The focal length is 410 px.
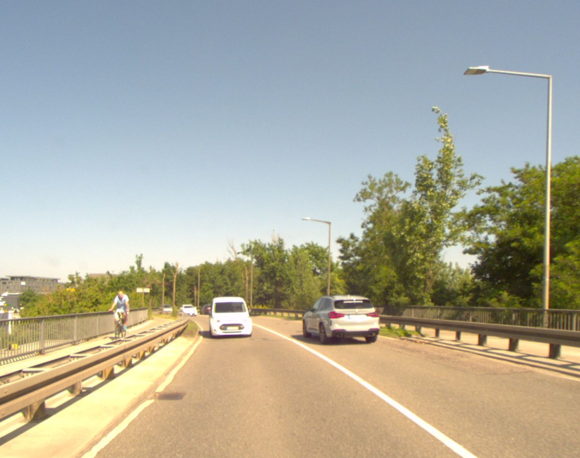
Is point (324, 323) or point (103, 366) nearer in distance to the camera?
point (103, 366)

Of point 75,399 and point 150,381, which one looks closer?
point 75,399

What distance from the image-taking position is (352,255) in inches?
1087

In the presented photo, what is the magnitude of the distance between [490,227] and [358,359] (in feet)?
54.5

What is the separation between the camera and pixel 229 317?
17.4 m

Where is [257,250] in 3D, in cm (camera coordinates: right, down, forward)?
(-328, 226, 4087)

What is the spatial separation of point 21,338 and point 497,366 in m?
11.0

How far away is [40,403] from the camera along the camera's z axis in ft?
13.2

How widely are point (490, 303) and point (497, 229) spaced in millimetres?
7189

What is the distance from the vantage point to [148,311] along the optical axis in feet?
96.3

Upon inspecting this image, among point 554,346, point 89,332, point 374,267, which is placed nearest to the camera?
point 554,346

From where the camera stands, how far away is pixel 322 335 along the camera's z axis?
14.1 metres

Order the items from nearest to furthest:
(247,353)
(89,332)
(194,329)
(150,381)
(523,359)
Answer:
(150,381) → (523,359) → (247,353) → (89,332) → (194,329)

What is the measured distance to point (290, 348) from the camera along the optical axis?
44.4ft

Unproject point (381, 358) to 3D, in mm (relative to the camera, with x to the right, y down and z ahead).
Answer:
(2417, 3467, 10885)

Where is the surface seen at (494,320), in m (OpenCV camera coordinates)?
(8.31, 3.80, 17.27)

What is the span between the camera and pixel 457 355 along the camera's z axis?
1121 cm

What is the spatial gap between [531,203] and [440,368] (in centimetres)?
1788

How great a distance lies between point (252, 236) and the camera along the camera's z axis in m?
43.3

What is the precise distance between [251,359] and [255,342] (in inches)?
186

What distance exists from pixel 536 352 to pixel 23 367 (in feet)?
42.0

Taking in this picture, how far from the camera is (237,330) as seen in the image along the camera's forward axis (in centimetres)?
1686

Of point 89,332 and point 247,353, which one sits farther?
point 89,332
